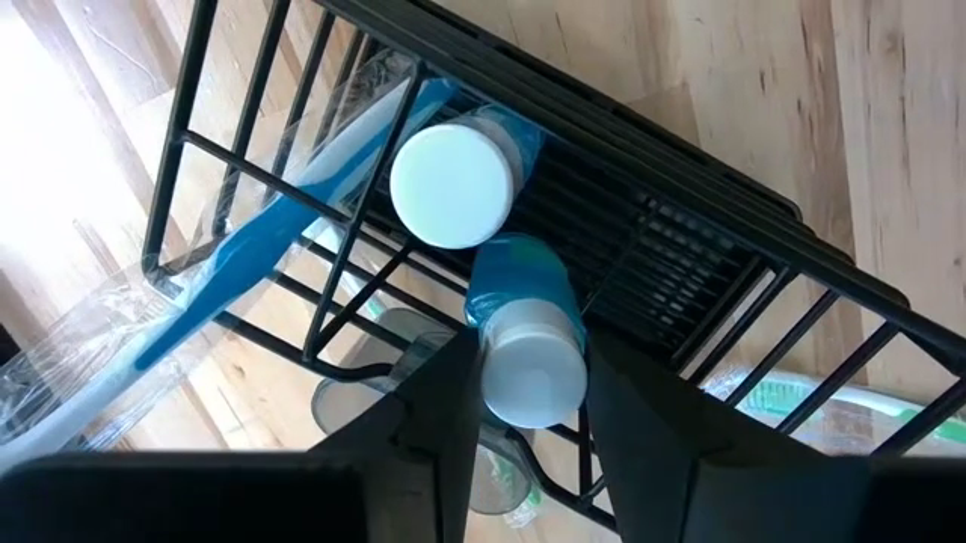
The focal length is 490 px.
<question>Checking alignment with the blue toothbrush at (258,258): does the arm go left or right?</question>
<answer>The answer is left.</answer>
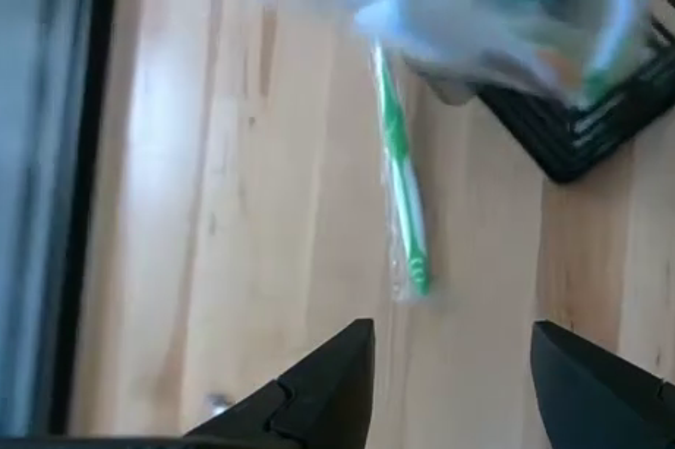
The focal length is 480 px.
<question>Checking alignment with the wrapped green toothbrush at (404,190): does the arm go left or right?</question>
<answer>The answer is left.</answer>
